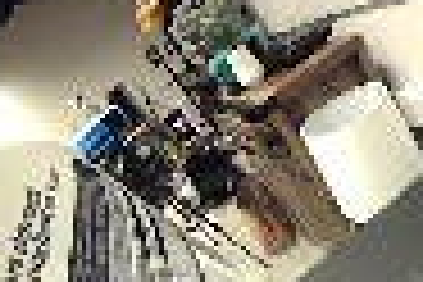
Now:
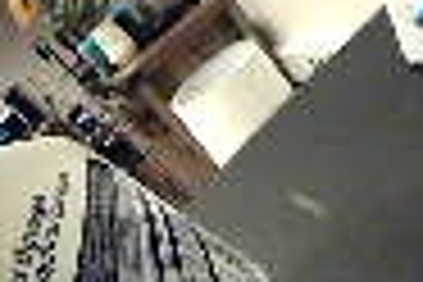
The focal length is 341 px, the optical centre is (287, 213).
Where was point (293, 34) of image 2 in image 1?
[413, 79]
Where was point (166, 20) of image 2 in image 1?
[297, 52]
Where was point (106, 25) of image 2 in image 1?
[237, 47]
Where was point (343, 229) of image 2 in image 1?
out of view
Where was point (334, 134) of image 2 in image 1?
out of view
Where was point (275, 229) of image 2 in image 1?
out of view
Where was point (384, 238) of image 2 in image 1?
out of view
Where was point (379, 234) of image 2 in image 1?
out of view
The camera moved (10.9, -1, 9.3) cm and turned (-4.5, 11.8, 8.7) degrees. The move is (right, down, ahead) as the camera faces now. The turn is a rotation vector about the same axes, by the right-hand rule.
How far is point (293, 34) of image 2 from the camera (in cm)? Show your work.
In image 1: (413, 79)
Lens distortion: too large to triangulate
Depth ≈ 100.8 cm
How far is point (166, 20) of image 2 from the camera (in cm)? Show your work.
In image 1: (297, 52)
Lens distortion: too large to triangulate
Depth ≈ 102.8 cm
